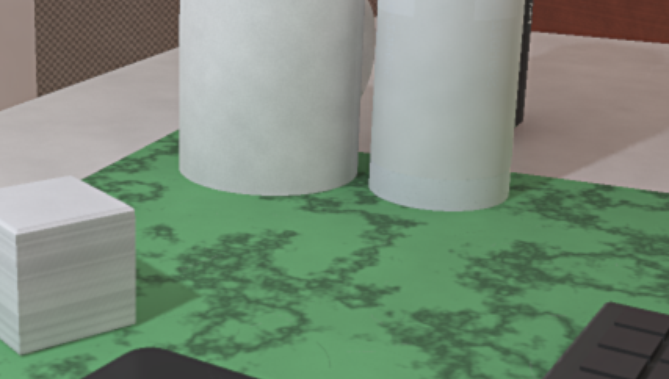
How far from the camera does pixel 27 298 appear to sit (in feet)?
1.245

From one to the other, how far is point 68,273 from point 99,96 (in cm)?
36.3

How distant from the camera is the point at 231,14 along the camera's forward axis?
53.4 cm

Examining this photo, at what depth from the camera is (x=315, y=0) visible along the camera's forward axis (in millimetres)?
534

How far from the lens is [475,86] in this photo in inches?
20.89

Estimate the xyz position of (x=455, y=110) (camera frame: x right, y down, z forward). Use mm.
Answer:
(53, -35, 532)

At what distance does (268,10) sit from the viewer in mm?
530

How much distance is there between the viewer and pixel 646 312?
0.403m

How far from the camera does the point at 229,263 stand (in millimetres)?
473

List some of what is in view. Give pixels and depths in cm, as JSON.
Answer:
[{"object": "cube", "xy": [47, 262], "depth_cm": 38.1}, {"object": "mug", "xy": [273, 75], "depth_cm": 54.0}, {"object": "bottle", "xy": [450, 19], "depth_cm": 52.0}]

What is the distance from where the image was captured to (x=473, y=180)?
54.5 cm

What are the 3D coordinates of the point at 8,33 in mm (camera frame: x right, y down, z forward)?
(-324, -155, 1154)
